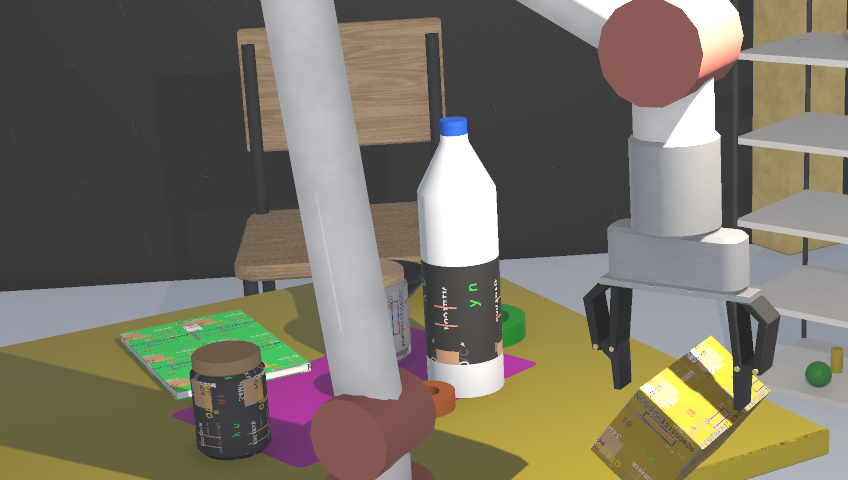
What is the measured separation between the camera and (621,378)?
1.23 m

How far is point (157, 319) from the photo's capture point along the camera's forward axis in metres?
2.00

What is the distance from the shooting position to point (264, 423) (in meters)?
1.54

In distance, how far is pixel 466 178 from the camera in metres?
1.61

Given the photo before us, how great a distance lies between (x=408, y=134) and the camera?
3.11 metres

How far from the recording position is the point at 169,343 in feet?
6.12

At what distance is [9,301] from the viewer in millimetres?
4172

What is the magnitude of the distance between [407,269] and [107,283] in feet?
7.79

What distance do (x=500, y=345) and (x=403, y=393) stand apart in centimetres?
33.2

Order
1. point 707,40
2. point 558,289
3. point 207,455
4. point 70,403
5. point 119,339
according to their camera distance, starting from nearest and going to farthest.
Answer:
point 707,40 → point 207,455 → point 70,403 → point 119,339 → point 558,289

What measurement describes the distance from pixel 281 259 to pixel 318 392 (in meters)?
1.11

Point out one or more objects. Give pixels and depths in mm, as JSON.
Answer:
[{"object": "book", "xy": [185, 336], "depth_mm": 1889}, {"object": "bottle", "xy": [460, 267], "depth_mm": 1623}]

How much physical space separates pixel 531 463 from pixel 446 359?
0.21m

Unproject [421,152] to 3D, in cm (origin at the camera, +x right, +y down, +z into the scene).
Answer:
(-0.7, -24.9, 420.0)

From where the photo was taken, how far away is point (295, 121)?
129.0 centimetres

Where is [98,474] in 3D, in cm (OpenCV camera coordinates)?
(-33.5, 24.2, 152.3)

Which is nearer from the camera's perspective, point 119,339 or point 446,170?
point 446,170

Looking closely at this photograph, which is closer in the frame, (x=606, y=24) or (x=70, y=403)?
(x=606, y=24)
